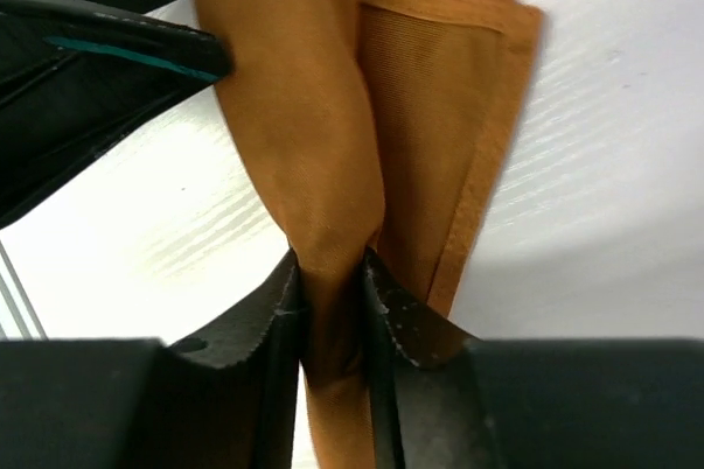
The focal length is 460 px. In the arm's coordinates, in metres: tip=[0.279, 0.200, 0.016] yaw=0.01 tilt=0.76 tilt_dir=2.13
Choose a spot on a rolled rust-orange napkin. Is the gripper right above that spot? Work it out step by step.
Rolled rust-orange napkin: at (293, 84)
Going straight down, the gripper lands at: (348, 241)
Offset right in the image ≈ -0.003 m
Offset up in the image ≈ 0.054 m
Image right, in the arm's axes = (cos(yaw), sin(yaw)) = (cos(0.01), sin(0.01)) = (1.000, 0.010)
Image up, in the arm's axes = (-sin(yaw), cos(yaw)) = (-0.010, 1.000)
Move = offset right * image right + offset up * image up = -0.003 * (1.000, 0.010) + 0.054 * (-0.010, 1.000) = (-0.004, 0.054) m
Goal = tip + move = (0.279, 0.200) + (-0.004, 0.054) = (0.275, 0.254) m
Distance to move = sqrt((-0.004)^2 + 0.054^2) = 0.054 m
Lined up (within 0.02 m)? 0.054 >= 0.02, so no
